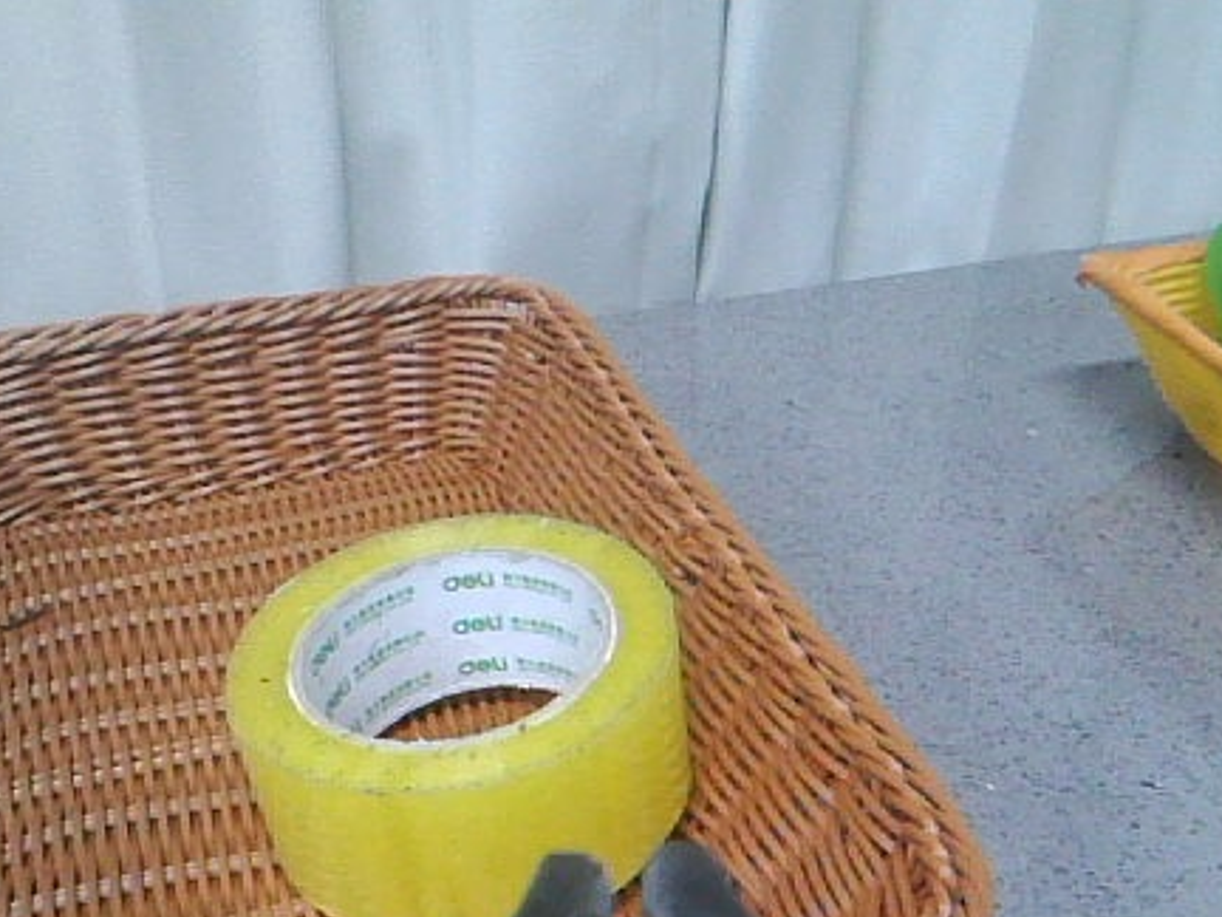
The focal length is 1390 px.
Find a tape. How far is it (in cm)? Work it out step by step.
Position in the image: (408, 839)
Endpoints: (255, 796), (676, 656)
Apparent size = sqrt((676 - 255)^2 + (796 - 656)^2) = 444 px
Actual size: about 10.3 cm
Distance = focal length * actual size / apparent size = 1390 * 10.3 / 444 = 32.2 cm
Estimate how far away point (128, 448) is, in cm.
47.9
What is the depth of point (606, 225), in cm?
62.2
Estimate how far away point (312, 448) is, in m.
0.50
